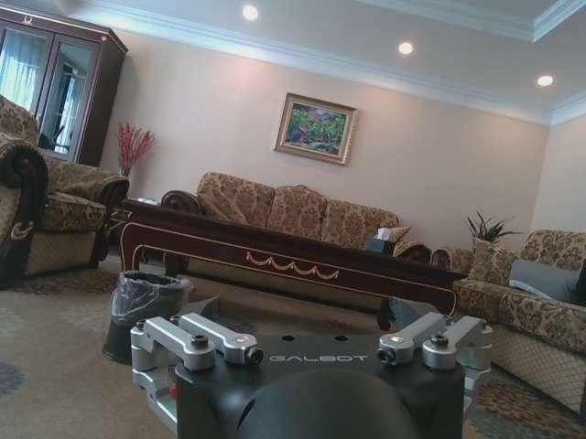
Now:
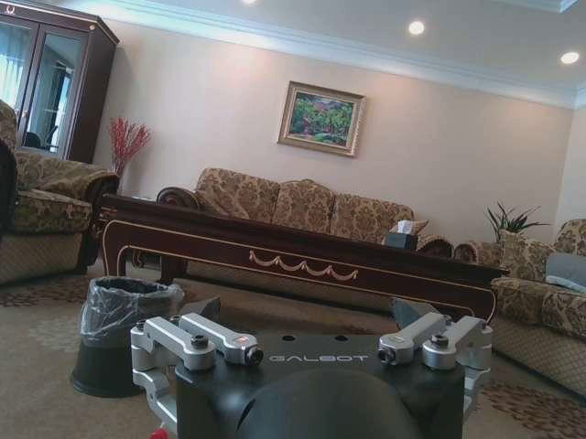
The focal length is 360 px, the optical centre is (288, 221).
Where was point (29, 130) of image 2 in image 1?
[41, 132]
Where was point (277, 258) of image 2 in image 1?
[270, 258]
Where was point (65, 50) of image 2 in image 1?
[78, 58]
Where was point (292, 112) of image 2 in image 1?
[289, 122]
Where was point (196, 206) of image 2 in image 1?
[198, 209]
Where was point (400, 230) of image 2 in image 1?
[380, 236]
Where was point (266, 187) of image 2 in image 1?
[263, 192]
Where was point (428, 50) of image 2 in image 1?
[416, 68]
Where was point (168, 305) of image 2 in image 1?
[181, 294]
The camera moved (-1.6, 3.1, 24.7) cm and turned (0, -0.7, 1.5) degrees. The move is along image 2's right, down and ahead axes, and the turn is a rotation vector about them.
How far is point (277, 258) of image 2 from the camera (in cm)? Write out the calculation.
In image 1: (270, 258)
Lens distortion: small
Corrected for the turn = (270, 258) rotated by (0, 0.7, -1.5) degrees = (275, 258)
Shift in x = 275 - 277 = -2 px, too small to triangulate
Estimated depth ~ 147.0 cm
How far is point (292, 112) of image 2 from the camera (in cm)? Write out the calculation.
In image 1: (289, 122)
Lens distortion: small
Corrected for the turn = (289, 122) rotated by (0, 0.7, -1.5) degrees = (291, 122)
Shift in y = 122 - 112 = 10 px
Pixels from centre = 122 - 221 = -99 px
Depth = (focal length * move down - pixels from centre * move ahead) / shift = (360 * 3.1 - (-99) * 24.7) / 10 = (1116 - (-2445.3)) / 10 = 3561.3 / 10 = 356.1 cm
